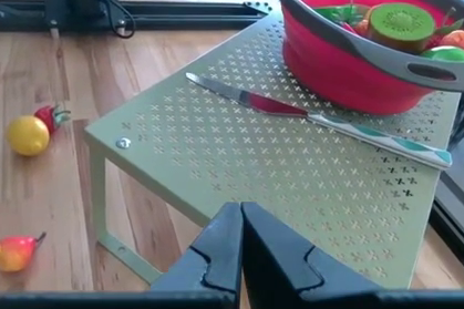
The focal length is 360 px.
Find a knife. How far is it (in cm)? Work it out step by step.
Position in the image: (436, 157)
Opposite edges: (200, 86), (451, 162)
Apparent size = √((451 - 200)² + (162 - 86)²) = 262 px
Physical size ≈ 21.3 cm
Distance from the camera = focal length · physical size / apparent size = 360 · 21.3 / 262 = 29.3 cm
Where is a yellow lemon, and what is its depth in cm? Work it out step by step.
Position in the image: (28, 131)
Opposite edges: (28, 115), (28, 155)
Apparent size = 155 - 115 = 40 px
Physical size ≈ 4.5 cm
Distance from the camera = focal length · physical size / apparent size = 360 · 4.5 / 40 = 40.5 cm
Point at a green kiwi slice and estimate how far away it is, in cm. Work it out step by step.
Position in the image: (401, 24)
Opposite edges: (370, 17), (431, 35)
Apparent size = √((431 - 370)² + (35 - 17)²) = 64 px
Physical size ≈ 4.7 cm
Distance from the camera = focal length · physical size / apparent size = 360 · 4.7 / 64 = 26.4 cm
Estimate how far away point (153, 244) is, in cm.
36.7
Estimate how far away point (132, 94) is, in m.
0.52
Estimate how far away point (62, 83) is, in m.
0.51
